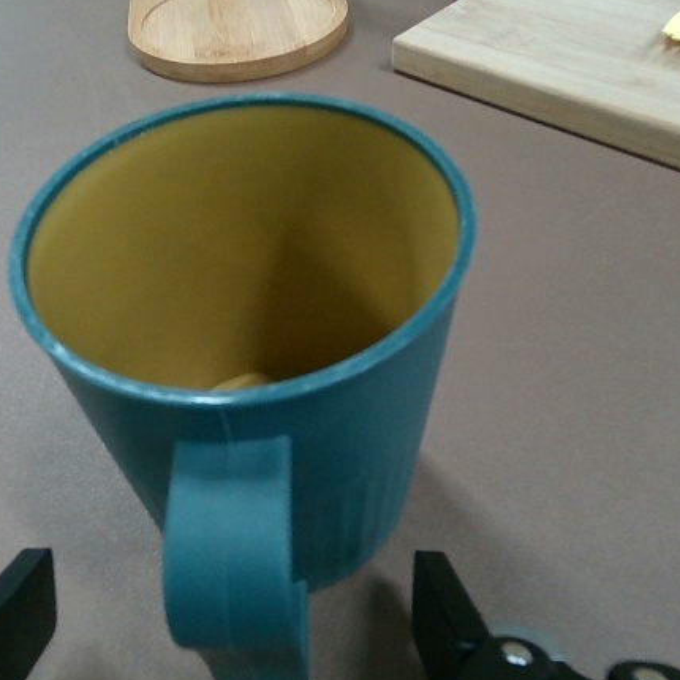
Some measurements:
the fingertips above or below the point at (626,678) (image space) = above
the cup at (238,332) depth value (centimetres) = 18.5
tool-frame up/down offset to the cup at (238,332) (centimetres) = 6.7 up
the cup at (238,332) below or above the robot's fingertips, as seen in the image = above
